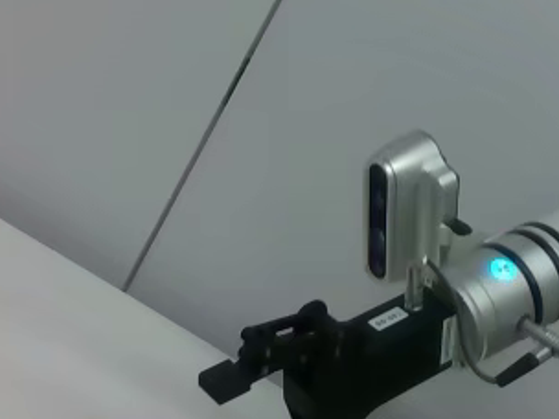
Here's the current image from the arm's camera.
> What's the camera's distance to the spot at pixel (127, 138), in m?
Close to 0.855 meters.
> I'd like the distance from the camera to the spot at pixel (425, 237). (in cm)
About 59.9 centimeters.
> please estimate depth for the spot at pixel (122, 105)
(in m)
Looks like 0.853 meters.
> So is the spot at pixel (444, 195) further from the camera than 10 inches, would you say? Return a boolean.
true
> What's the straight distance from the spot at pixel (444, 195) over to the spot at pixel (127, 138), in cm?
Somewhere around 33.6 centimeters.
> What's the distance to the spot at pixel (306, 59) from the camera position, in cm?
I'd estimate 82.6 centimeters.
